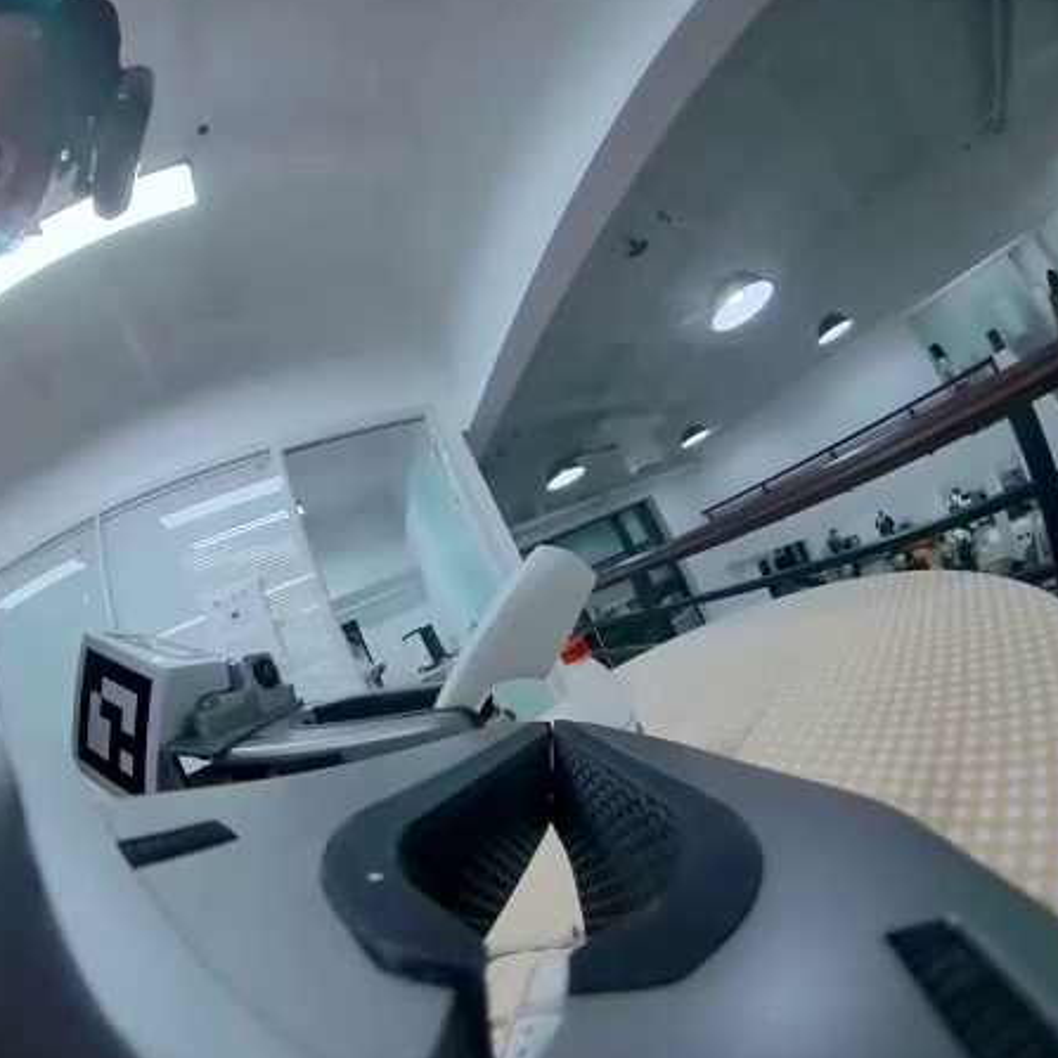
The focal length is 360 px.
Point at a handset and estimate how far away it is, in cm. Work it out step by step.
Position in the image: (521, 621)
Edge pixels: (479, 704), (574, 554)
Size in the image = √((574 - 479)² + (704 - 554)²) = 178 px
Physical size ≈ 7.1 cm
Depth = focal length × physical size / size in the image = 360 × 7.1 / 178 = 14.4 cm
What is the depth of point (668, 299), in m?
3.152
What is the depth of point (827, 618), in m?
0.557
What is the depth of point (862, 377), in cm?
404.9
